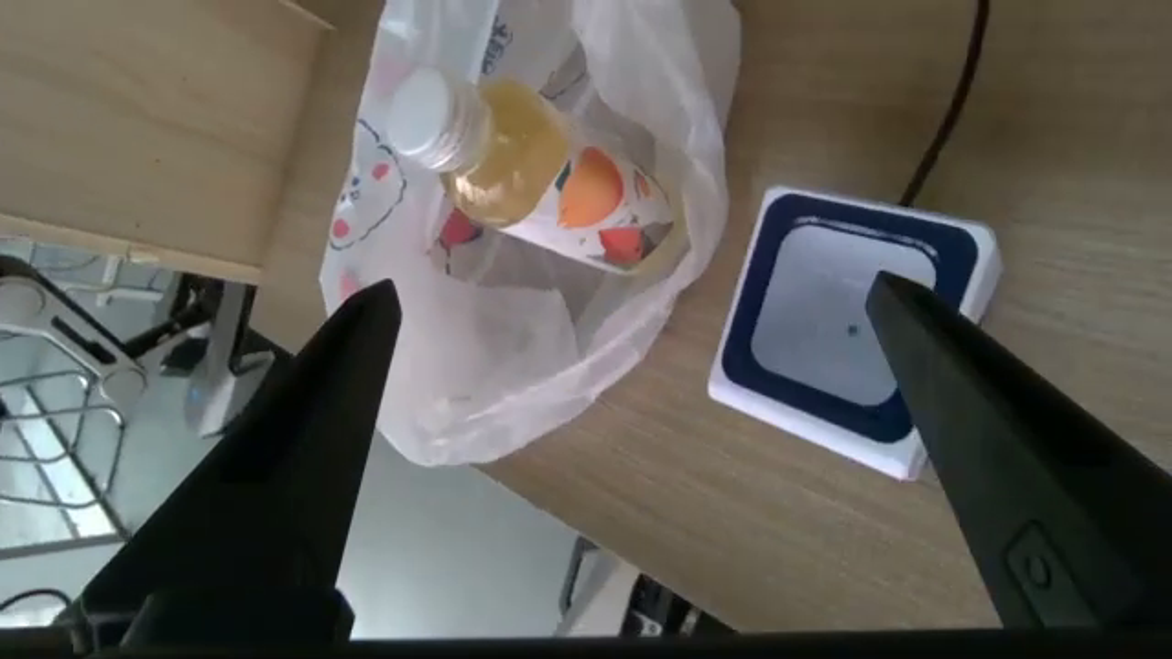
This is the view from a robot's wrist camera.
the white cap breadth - 4 cm
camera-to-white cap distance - 23 cm
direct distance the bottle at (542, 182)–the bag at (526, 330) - 16 cm
